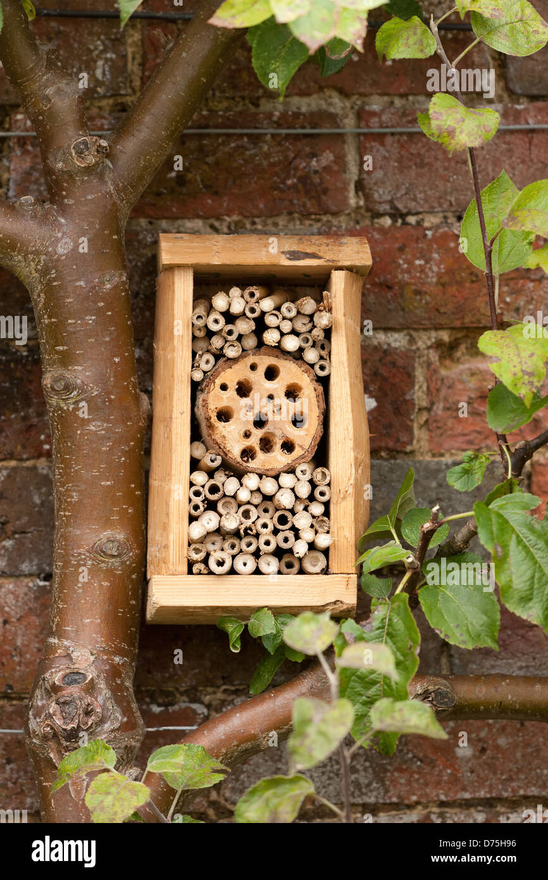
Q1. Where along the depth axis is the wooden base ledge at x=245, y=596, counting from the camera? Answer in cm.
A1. 77.7 centimeters

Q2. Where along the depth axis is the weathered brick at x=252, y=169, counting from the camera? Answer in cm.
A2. 89.9 centimeters

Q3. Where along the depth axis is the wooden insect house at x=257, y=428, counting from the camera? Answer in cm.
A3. 80.1 centimeters

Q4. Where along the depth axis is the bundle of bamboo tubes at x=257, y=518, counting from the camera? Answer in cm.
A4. 79.4 centimeters

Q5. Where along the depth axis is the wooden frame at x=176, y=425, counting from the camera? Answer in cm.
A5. 79.0 centimeters

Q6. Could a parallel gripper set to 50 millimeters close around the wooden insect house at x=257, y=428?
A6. no

